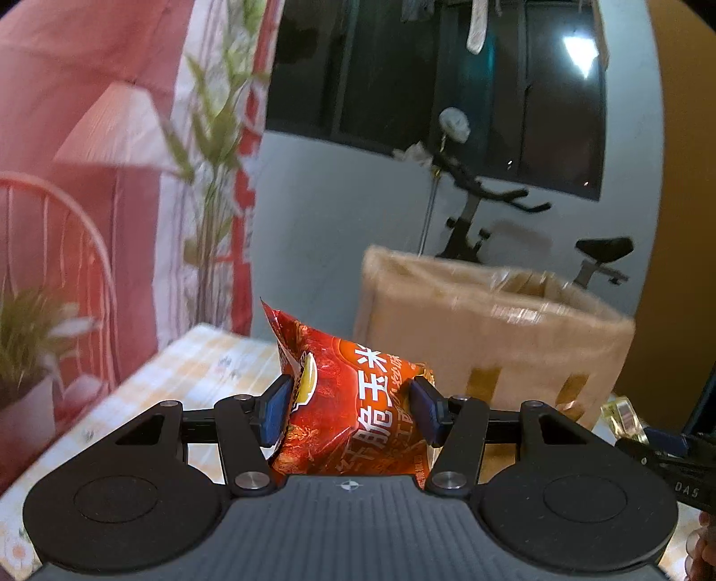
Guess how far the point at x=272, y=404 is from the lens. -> Depth: 10.6 cm.
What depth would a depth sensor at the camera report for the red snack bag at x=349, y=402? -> The red snack bag at x=349, y=402 sits about 12.6 cm away.
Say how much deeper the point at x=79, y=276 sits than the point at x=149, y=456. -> I'd say 26.7 cm.
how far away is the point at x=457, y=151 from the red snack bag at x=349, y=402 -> Just about 190.3 cm.
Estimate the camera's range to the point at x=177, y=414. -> Maybe 8.4 cm.
